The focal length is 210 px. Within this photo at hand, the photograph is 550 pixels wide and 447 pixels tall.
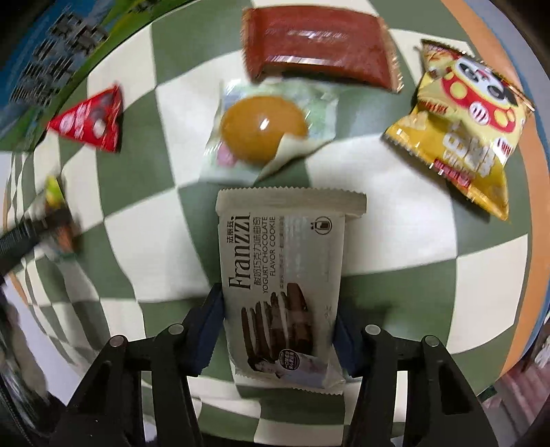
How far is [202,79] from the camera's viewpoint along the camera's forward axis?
102mm

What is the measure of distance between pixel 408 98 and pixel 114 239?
0.23m

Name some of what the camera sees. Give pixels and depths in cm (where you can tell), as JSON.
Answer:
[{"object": "yellow jelly cup", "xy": [265, 127]}, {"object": "red-brown wrapper", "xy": [320, 45]}, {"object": "Franzzi cookie pack", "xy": [285, 282], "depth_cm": 9.0}, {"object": "yellow chip bag", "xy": [464, 131]}, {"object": "red triangle packet", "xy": [93, 120]}]

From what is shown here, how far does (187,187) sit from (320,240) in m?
0.08

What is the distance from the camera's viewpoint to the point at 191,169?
11.6cm

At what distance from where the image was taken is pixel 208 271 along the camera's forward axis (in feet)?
0.41

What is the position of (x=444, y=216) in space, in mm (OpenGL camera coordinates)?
(94, 9, -89)

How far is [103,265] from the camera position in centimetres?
15.0

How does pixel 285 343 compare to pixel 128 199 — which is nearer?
pixel 285 343

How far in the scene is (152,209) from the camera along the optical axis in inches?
4.97

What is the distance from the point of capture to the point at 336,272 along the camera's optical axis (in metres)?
0.08

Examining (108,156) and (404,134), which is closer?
(404,134)

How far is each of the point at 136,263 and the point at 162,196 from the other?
0.199 ft

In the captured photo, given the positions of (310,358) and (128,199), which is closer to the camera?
(310,358)

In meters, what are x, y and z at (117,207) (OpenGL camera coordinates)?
(-0.123, 0.019, -0.134)

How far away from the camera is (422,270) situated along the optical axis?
0.320 ft

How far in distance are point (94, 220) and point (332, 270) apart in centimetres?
20.1

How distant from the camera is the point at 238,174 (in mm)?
110
